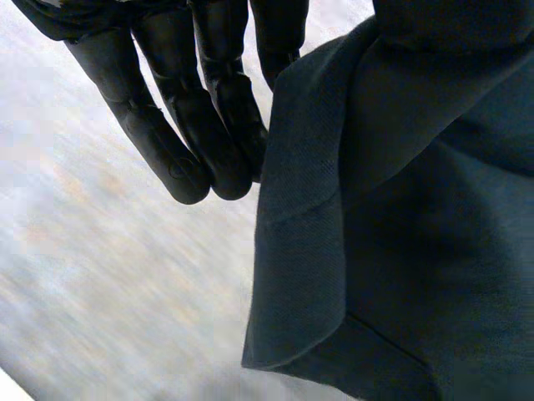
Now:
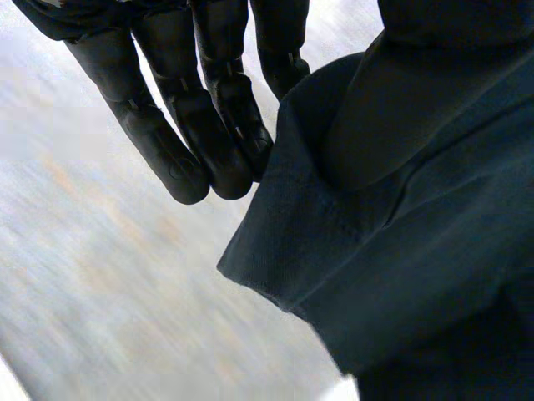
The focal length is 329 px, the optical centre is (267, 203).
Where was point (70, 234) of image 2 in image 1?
[8, 194]
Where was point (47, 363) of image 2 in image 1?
[1, 321]
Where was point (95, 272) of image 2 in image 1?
[40, 230]
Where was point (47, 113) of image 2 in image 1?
out of view
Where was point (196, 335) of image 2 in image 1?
[149, 282]
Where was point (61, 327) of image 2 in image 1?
[10, 286]
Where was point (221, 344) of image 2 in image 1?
[174, 288]
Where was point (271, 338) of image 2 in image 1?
[222, 279]
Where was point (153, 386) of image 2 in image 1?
[111, 332]
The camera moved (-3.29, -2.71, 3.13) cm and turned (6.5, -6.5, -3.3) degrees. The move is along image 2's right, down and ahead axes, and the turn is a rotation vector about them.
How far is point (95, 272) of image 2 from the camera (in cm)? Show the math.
Same point in image 1: (40, 230)
Lens distortion: small
Corrected for the turn = (40, 230) rotated by (-6.5, 6.5, 3.3) degrees = (87, 253)
Parallax in y = 253 − 272 = -19 px
Pixels from centre = 253 − 203 = 50 px
Depth = (focal length × move down − pixels from centre × move ahead) / parallax = (329 × (-2.71) − 50 × 3.13) / (-19) = (-891.59 − 156.5) / (-19) = -1048.09 / (-19) = 55.2 cm
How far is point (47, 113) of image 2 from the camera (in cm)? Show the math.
Same point in image 1: out of view, so can't triangulate
Estimated depth ≈ 57.8 cm
